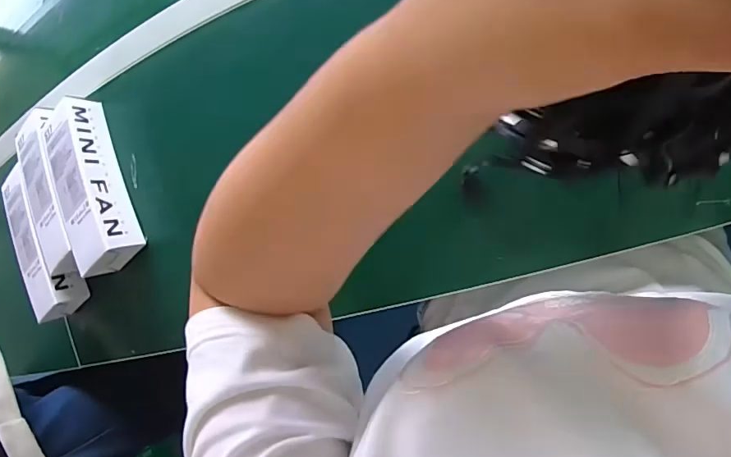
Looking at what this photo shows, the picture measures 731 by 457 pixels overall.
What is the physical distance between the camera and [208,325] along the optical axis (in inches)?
10.64

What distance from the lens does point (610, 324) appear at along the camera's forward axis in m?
0.204

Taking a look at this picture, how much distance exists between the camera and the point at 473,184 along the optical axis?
372 millimetres

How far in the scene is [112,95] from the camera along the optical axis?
50.7 centimetres

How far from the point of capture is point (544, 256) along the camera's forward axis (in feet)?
1.200

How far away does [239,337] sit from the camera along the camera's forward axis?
0.256 m

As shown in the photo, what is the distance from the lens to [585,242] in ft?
1.160

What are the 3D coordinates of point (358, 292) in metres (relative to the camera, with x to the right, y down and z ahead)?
(-0.007, 0.053, 0.428)

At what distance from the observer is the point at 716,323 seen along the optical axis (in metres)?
0.179

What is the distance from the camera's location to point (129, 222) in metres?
0.490
